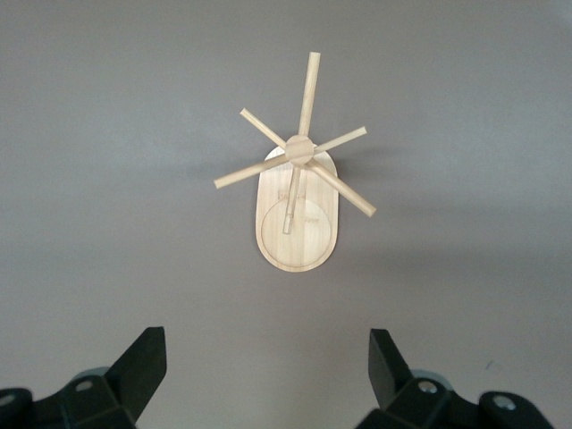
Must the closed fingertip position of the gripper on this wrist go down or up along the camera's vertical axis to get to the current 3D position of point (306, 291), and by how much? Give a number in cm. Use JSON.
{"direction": "down", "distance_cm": 6.7}

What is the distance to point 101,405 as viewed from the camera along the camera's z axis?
96 mm

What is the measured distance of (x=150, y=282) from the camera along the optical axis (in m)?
0.616

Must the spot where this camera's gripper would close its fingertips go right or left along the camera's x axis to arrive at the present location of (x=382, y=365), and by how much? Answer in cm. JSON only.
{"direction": "right", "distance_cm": 4.5}

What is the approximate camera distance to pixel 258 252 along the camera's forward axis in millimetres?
603

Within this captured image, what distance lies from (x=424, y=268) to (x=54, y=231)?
652mm

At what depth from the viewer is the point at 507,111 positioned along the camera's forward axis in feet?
1.833

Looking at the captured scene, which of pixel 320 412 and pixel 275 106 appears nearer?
pixel 275 106

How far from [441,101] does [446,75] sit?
41 mm

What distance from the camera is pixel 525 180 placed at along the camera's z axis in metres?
0.572

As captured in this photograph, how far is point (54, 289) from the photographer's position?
622 millimetres

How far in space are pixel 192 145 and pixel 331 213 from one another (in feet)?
0.850

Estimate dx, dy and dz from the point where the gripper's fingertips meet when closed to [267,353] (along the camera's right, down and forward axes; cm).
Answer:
(-2.8, 18.3, 46.3)

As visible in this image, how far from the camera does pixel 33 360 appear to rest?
2.107 feet

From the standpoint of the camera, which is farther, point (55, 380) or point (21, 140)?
point (55, 380)

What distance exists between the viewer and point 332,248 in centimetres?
59.0

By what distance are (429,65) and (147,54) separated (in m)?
0.458

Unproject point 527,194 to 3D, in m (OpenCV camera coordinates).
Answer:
(0.400, -0.040, 0.574)

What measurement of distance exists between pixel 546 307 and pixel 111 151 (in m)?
0.800

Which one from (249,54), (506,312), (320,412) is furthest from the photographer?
(320,412)

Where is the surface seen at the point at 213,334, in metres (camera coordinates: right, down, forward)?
(-0.137, 0.211, 0.626)

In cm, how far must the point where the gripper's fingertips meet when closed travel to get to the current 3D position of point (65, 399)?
8.5

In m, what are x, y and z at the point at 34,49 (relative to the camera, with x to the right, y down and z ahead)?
(-0.420, -0.279, 0.568)

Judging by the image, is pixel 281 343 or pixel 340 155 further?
pixel 281 343

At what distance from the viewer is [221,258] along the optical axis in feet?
1.988

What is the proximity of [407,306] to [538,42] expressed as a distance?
0.475 metres

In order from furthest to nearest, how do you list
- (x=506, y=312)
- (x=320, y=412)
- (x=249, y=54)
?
(x=320, y=412) → (x=506, y=312) → (x=249, y=54)
